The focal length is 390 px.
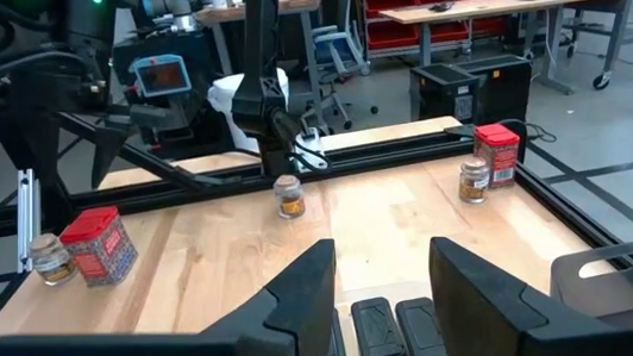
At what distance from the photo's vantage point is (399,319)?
29.1 centimetres

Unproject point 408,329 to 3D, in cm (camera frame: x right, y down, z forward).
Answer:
(6.9, 11.2, 27.8)

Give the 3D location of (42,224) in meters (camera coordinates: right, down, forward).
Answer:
(-0.428, 0.073, 0.626)

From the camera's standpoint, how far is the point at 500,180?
56.1 centimetres

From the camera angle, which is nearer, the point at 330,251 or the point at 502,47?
the point at 330,251

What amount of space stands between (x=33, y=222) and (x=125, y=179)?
201mm

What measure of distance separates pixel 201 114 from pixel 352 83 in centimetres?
187.6

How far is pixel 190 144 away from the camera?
2.740 metres

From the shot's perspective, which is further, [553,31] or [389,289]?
[553,31]

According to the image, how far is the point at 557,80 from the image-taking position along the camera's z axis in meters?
3.495

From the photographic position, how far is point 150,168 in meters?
0.623

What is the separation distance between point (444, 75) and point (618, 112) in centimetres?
159.9

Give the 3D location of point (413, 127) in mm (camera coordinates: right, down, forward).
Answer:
(203, -104, 790)

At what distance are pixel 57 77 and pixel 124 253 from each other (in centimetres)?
25.1

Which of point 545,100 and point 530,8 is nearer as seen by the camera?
point 530,8

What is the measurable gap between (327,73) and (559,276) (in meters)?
3.005

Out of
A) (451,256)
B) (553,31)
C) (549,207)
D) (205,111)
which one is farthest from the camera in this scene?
(553,31)

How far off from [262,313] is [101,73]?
0.416 m

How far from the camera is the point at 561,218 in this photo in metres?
0.485

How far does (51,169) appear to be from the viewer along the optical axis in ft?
1.400

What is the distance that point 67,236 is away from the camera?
1.545ft

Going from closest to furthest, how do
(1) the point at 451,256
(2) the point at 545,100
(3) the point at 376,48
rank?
(1) the point at 451,256 → (2) the point at 545,100 → (3) the point at 376,48

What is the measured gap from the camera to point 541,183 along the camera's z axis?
533 millimetres
